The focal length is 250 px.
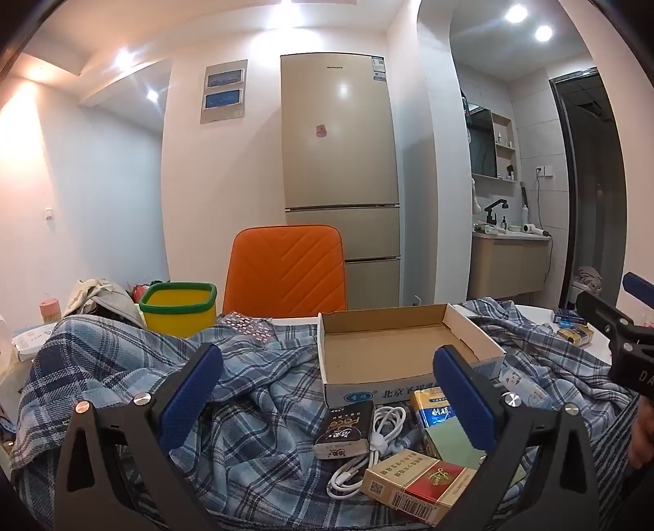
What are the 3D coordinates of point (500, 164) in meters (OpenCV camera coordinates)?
(1.421, -0.881, 1.537)

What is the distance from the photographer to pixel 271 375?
285 millimetres

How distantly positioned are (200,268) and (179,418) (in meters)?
1.71

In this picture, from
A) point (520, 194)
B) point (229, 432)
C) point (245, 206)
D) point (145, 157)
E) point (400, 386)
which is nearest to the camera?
point (229, 432)

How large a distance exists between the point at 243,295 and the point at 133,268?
2.77m

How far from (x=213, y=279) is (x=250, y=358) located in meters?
1.45

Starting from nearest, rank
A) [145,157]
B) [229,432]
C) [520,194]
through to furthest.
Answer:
[229,432] → [520,194] → [145,157]

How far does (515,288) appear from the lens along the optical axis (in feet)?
4.39

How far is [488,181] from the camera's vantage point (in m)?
1.58

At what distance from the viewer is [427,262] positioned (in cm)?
135.9

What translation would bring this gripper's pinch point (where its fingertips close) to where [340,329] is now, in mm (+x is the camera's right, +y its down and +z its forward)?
(25, 61, 288)

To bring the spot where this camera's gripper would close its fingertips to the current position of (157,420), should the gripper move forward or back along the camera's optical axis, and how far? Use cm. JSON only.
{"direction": "back", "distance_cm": 7.7}

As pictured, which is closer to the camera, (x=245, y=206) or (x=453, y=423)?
(x=453, y=423)

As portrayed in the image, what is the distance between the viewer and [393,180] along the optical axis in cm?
106.0

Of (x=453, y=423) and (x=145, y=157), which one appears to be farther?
(x=145, y=157)

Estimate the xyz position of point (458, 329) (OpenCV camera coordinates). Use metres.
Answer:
(0.224, 0.095, 0.375)

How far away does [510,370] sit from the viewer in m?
0.22

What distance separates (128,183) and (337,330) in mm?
3297

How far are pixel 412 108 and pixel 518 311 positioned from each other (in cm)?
138.0

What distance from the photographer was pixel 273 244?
71.5cm

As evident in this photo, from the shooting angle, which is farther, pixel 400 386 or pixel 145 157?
pixel 145 157

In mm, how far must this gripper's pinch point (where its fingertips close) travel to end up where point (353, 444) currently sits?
110

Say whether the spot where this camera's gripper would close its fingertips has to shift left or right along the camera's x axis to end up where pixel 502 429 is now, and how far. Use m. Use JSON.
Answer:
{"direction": "right", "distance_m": 0.051}

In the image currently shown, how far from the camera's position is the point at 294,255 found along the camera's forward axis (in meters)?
0.70

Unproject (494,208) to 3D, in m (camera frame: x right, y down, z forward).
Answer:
(1.321, -0.504, 1.605)

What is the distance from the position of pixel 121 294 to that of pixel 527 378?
63.0 cm

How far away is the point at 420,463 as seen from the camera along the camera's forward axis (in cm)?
13.8
